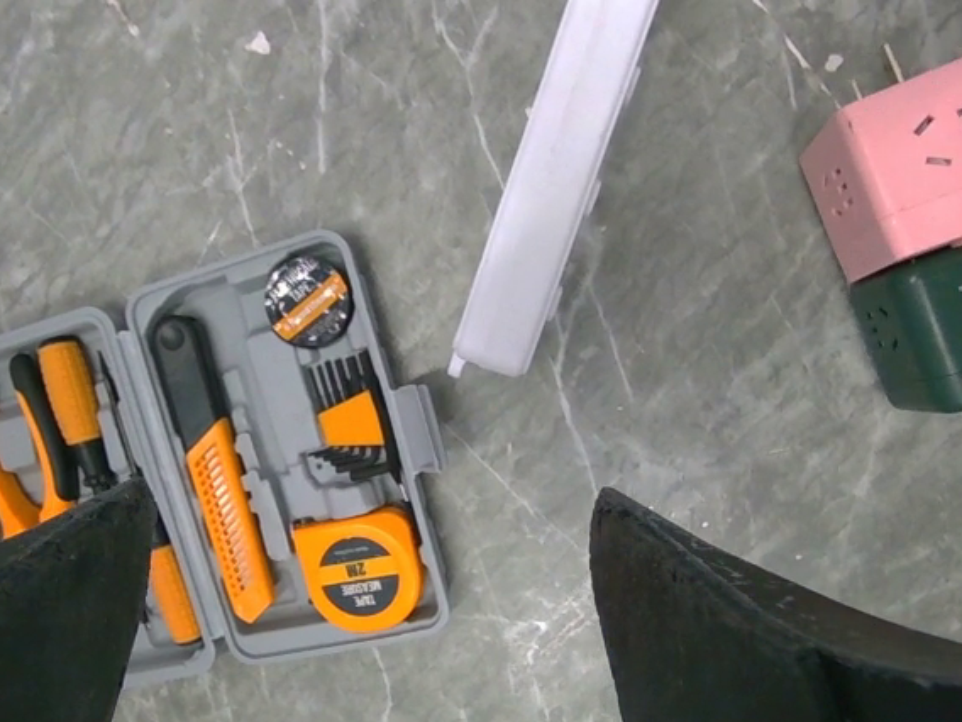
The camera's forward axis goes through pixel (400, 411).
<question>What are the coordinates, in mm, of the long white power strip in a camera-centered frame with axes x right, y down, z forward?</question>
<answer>(66, -117, 254)</answer>
